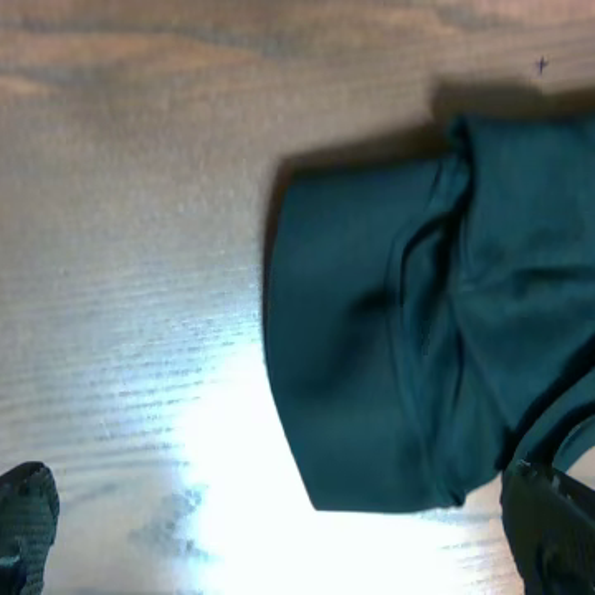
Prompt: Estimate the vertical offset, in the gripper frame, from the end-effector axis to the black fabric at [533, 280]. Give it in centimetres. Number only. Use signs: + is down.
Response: 3.5

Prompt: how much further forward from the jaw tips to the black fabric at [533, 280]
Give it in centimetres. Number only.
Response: 16.8

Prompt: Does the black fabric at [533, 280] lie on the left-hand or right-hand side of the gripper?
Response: right

